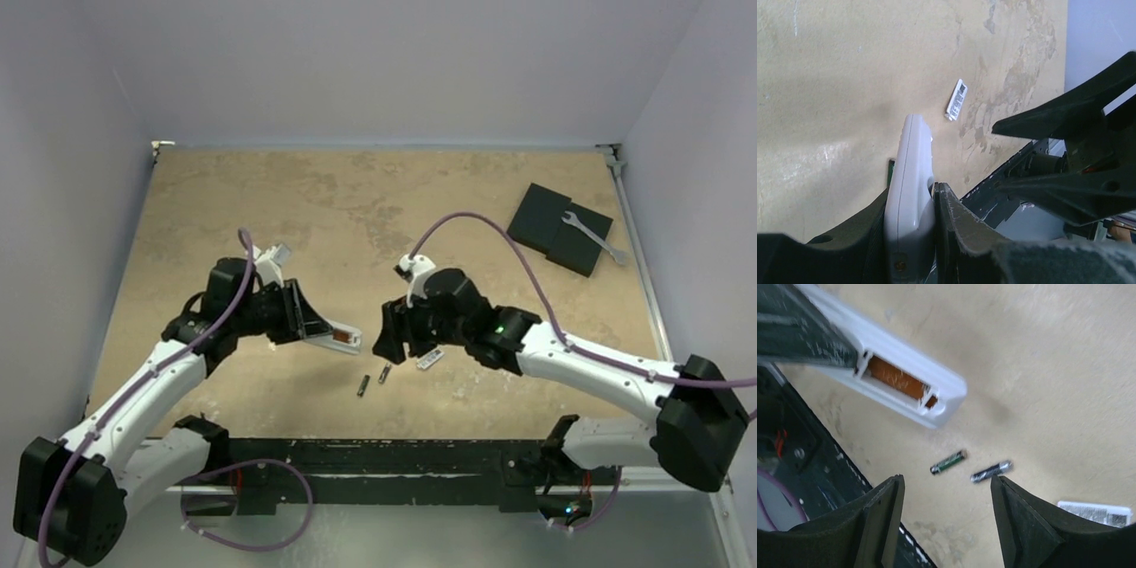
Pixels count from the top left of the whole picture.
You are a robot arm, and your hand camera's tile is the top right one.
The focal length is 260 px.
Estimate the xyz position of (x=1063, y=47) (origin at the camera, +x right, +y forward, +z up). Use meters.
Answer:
(0.288, 0.645, 0.234)

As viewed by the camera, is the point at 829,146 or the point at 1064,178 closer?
the point at 1064,178

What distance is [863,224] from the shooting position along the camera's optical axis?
0.085m

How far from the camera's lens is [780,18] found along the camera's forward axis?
18.4 cm

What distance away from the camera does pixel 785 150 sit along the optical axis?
0.659ft

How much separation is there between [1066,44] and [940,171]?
557mm

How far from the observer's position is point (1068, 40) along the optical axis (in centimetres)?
68.5

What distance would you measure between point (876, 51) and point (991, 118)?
0.802 ft

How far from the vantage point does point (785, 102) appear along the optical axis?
0.196m

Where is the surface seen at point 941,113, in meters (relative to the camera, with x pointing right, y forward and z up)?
(-0.008, 0.339, 0.037)

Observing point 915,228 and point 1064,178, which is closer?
point 915,228

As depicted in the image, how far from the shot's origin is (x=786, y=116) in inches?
7.78

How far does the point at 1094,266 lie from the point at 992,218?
0.476m

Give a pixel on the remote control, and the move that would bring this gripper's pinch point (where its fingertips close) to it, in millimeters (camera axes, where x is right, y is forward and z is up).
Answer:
(911, 168), offset (-2, -23, 12)

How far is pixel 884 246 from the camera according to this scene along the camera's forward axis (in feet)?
0.294

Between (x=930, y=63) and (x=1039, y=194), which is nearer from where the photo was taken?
(x=1039, y=194)

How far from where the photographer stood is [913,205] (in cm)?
10.2

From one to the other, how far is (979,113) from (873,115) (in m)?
0.196
